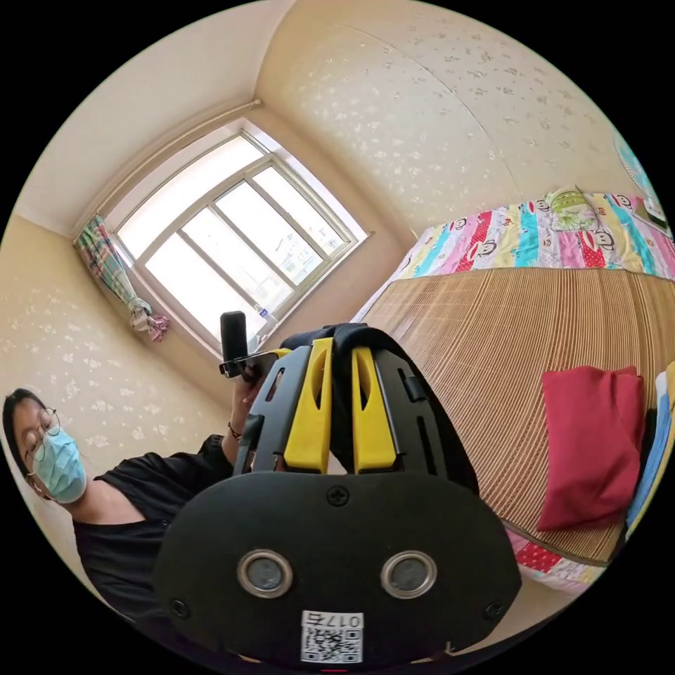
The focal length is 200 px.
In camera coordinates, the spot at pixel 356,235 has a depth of 72.0 inches.
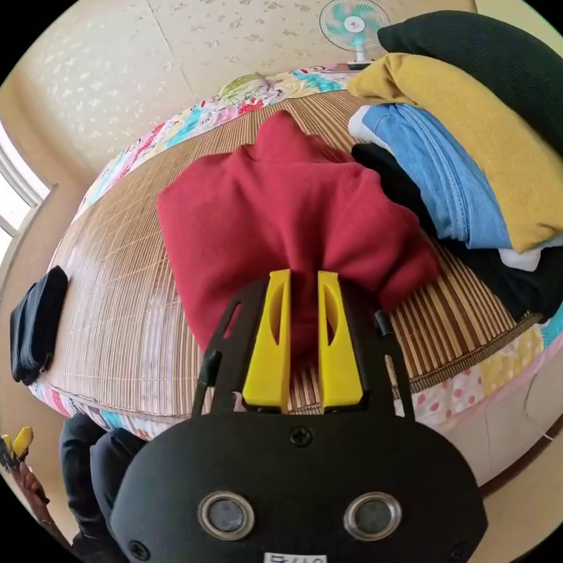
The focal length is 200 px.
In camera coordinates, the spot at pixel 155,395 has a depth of 7.9 inches.
